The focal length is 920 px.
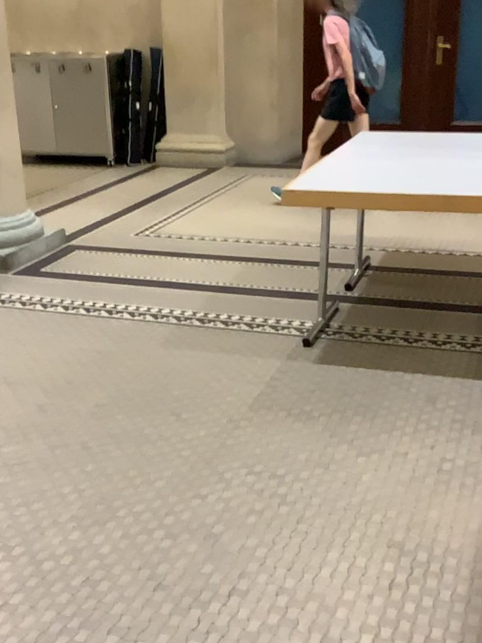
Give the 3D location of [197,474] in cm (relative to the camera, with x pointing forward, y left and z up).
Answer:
(302, 14, -51)

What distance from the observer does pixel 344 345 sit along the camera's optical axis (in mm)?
4080

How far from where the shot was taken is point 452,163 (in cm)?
409

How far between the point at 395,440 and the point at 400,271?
1.86m

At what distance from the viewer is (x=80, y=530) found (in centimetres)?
270

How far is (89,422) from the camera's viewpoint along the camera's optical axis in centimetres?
340

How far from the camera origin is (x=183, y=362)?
13.0 feet

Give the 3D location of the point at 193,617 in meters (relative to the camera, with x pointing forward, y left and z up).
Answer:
(2.30, 0.12, -0.75)

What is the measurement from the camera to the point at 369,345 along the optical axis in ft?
13.4

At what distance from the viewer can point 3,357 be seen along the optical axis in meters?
4.02

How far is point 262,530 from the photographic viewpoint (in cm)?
269

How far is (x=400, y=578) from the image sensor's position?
2448mm

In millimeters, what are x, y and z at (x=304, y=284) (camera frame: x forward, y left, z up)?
(4886, -341, 196)
